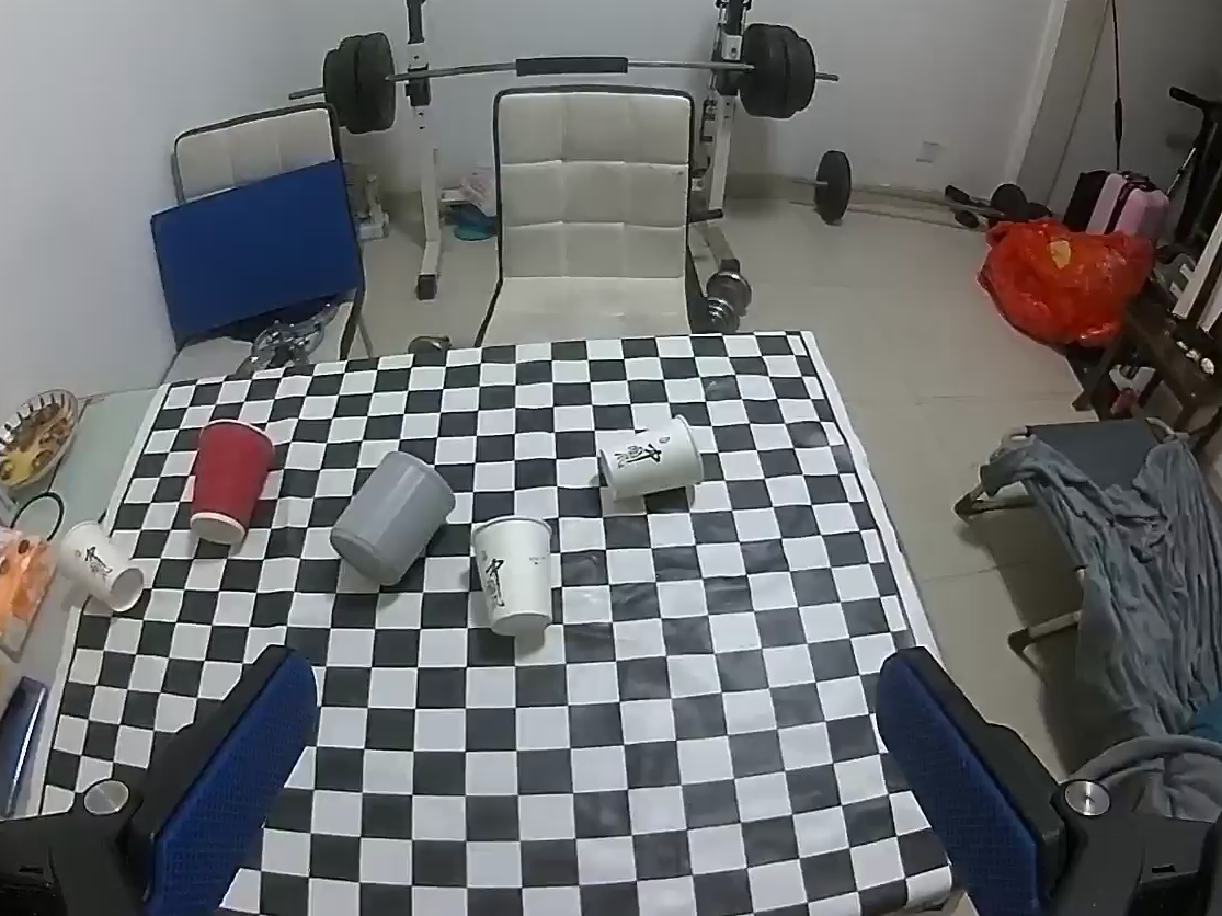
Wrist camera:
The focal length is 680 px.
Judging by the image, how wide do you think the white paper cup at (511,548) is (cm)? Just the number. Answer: 6.3
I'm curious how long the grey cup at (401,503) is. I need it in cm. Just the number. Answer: 11.6
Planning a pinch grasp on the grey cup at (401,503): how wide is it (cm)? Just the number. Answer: 8.1
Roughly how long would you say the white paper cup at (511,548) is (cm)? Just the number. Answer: 10.1
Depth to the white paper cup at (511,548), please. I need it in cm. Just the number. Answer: 57.3
